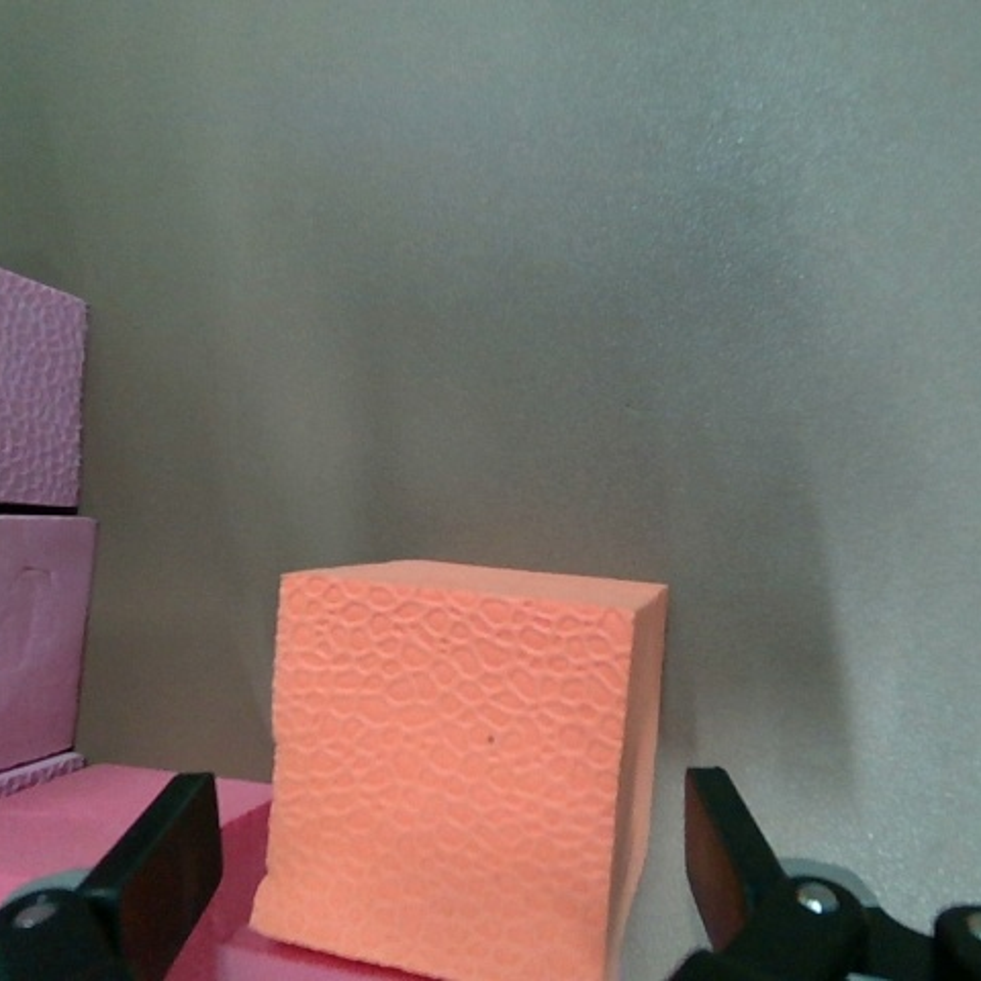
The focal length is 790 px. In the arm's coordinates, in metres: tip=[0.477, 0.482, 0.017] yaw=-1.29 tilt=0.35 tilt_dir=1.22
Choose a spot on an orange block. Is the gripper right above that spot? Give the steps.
Orange block: at (460, 777)
Going straight down, the gripper lands at: (453, 781)
Offset right in the picture ≈ 0.017 m
Offset up in the picture ≈ 0.013 m
Picture right, in the arm's axes = (cos(yaw), sin(yaw)) = (cos(-1.29), sin(-1.29)) = (0.277, -0.961)
Picture up, in the arm's axes = (-sin(yaw), cos(yaw)) = (0.961, 0.277)
Move = offset right × picture right + offset up × picture up = 0.017 × (0.277, -0.961) + 0.013 × (0.961, 0.277) = (0.017, -0.013) m
Target = tip + move = (0.477, 0.482) + (0.017, -0.013) = (0.494, 0.469) m
Distance to move = √(0.017² + (-0.013)²) = 0.021 m
Lined up (within 0.02 m)? 0.021 ≥ 0.02, so no
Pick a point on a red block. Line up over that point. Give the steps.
Red block: at (70, 841)
Going straight down, the gripper lands at: (453, 781)
Offset right in the picture ≈ -0.074 m
Offset up in the picture ≈ -0.011 m
Picture right, in the arm's axes = (cos(yaw), sin(yaw)) = (cos(-1.29), sin(-1.29)) = (0.277, -0.961)
Picture up, in the arm's axes = (-sin(yaw), cos(yaw)) = (0.961, 0.277)
Move = offset right × picture right + offset up × picture up = -0.074 × (0.277, -0.961) + (-0.011) × (0.961, 0.277) = (-0.031, 0.068) m
Target = tip + move = (0.477, 0.482) + (-0.031, 0.068) = (0.446, 0.550) m
Distance to move = √((-0.031)² + 0.068²) = 0.075 m
Lined up to begin with (within 0.02 m)? 0.075 ≥ 0.02, so no
